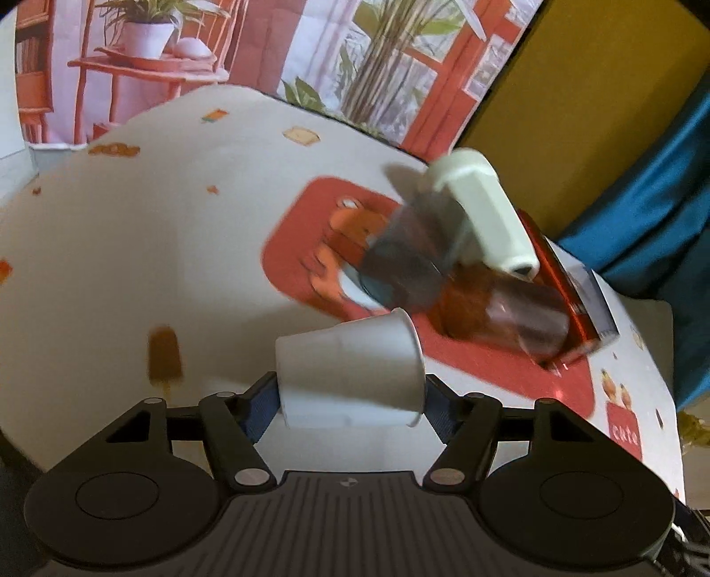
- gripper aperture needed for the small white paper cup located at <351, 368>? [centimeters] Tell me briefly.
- Looks like 6.2 centimeters.
